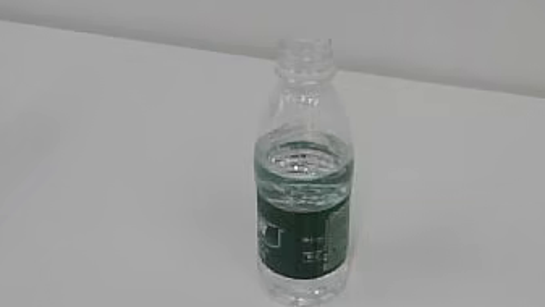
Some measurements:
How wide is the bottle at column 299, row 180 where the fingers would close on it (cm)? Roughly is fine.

6 centimetres

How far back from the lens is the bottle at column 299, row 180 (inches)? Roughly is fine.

18 inches

